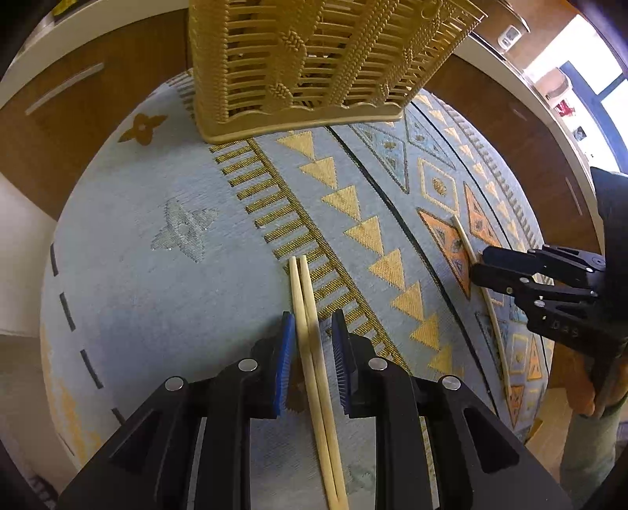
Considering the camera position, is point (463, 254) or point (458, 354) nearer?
point (458, 354)

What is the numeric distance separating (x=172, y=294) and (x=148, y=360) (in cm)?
4.2

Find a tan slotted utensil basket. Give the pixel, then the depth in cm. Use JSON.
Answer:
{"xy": [314, 59], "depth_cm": 10.0}

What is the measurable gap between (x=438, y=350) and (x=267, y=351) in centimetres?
12.7

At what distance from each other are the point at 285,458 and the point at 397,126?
0.899 ft

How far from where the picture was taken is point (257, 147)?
14.8 centimetres

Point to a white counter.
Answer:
[553,123]

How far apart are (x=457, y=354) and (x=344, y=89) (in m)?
0.211

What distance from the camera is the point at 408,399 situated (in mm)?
60

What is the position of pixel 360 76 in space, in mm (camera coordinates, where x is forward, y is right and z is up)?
(126, 31, 124)

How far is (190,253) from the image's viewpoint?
123 millimetres

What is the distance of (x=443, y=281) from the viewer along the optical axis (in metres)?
0.163

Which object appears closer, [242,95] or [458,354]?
[242,95]

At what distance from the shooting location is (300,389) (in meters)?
0.120

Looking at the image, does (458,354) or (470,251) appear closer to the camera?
(458,354)

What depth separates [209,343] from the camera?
11.4 centimetres

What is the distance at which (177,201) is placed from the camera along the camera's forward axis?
127mm

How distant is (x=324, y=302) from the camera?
136 mm

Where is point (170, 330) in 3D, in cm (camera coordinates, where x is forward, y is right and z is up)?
(11.0, -7.8, -3.8)
